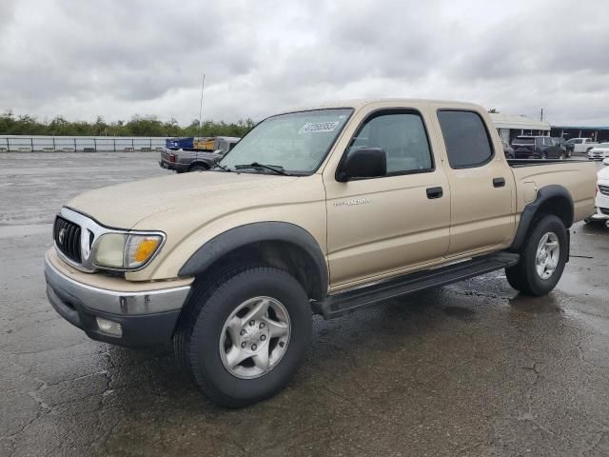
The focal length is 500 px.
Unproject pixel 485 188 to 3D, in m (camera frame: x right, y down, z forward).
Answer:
(1.58, -0.35, 4.36)

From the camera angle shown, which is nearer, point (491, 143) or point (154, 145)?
point (491, 143)

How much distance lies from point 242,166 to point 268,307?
133cm

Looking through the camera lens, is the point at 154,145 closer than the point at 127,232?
No

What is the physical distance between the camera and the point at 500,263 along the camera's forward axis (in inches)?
181

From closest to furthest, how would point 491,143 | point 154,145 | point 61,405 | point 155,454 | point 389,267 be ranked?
point 155,454 < point 61,405 < point 389,267 < point 491,143 < point 154,145

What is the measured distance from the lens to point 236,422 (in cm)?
291

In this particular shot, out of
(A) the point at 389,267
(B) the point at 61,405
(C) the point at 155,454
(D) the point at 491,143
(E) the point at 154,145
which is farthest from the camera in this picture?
(E) the point at 154,145

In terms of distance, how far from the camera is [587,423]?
287 cm

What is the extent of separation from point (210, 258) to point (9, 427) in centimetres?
150

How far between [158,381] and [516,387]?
2386 millimetres

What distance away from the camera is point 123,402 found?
3.12 m

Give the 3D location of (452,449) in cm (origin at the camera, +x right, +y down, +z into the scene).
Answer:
(78, 117, 263)

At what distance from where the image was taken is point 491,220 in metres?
4.48

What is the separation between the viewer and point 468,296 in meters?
5.29

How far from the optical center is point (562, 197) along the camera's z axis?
509 cm

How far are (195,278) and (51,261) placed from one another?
116cm

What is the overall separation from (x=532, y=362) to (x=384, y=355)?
42.2 inches

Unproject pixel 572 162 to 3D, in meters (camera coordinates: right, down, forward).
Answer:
(2.90, -0.72, 5.40)

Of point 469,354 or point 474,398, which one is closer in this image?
point 474,398

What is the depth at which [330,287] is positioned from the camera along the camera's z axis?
345cm

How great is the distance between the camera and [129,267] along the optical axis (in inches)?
106

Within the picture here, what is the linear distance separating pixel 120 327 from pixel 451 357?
2.41 metres
